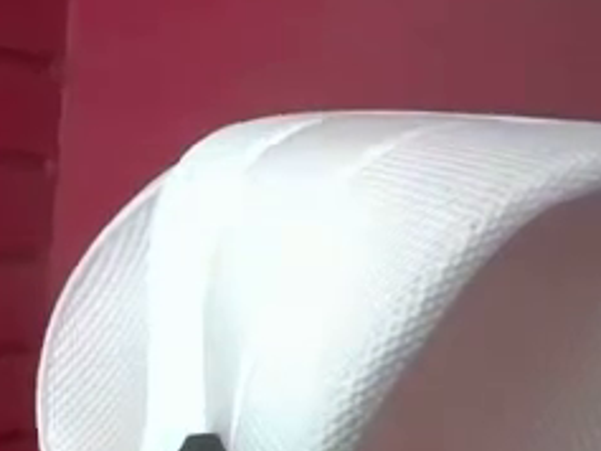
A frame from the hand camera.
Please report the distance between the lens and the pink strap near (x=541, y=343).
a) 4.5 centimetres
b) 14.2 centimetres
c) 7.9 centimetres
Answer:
b
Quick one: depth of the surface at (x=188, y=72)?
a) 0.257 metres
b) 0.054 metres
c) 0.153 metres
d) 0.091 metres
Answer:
a
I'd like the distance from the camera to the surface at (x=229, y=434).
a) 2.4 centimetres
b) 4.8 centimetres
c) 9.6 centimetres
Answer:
c
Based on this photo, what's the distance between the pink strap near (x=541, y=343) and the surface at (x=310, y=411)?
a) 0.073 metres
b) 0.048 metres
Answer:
a
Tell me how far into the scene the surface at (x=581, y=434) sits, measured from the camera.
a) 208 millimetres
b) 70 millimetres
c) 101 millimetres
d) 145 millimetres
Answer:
d
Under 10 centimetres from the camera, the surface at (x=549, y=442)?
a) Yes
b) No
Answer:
b
